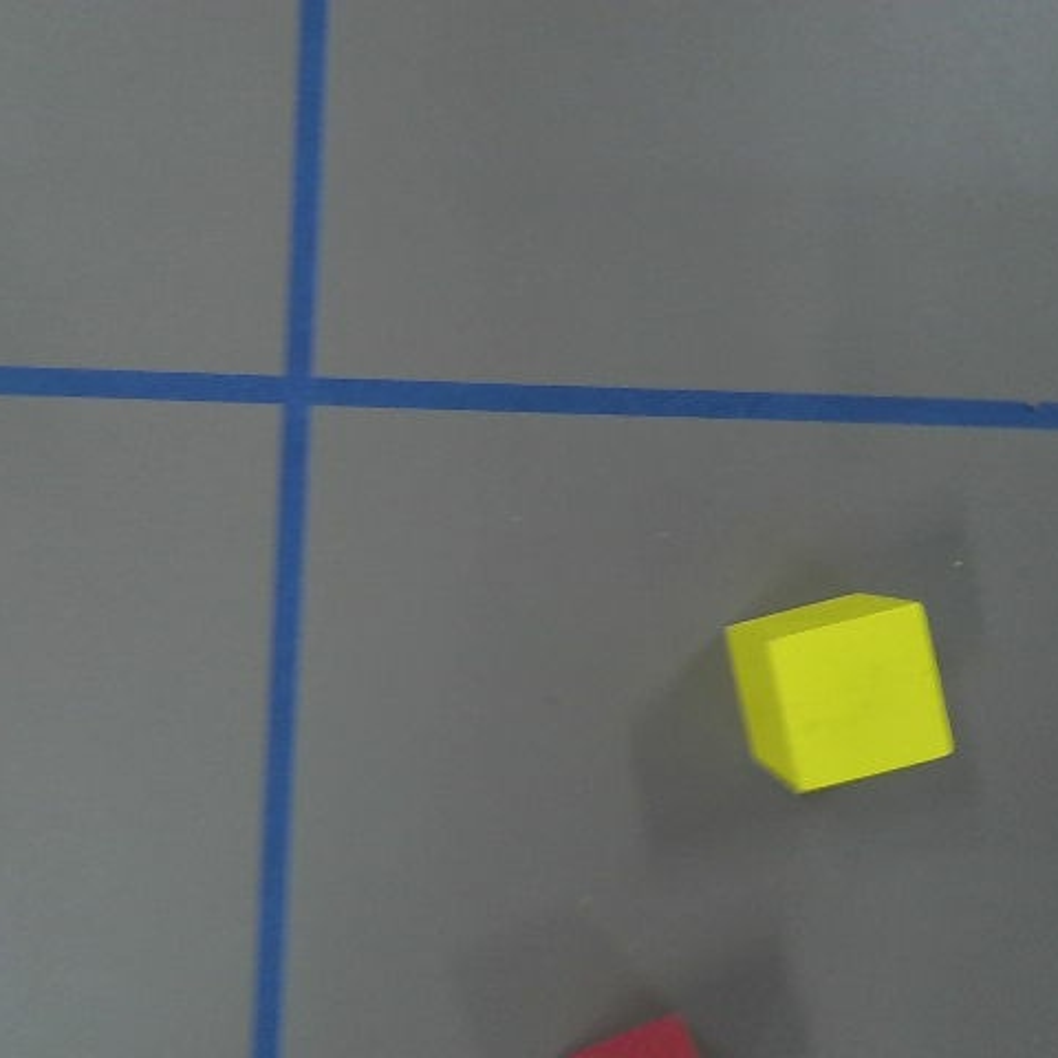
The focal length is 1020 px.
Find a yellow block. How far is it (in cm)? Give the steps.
Position in the image: (836, 677)
Edge pixels: (744, 714), (936, 666)
Apparent size = sqrt((936 - 744)^2 + (714 - 666)^2) = 198 px
Actual size: about 6.5 cm
Distance from the camera = focal length * actual size / apparent size = 1020 * 6.5 / 198 = 33.5 cm
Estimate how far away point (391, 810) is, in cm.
36.2
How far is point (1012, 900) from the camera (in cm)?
37.3
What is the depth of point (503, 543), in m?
0.363
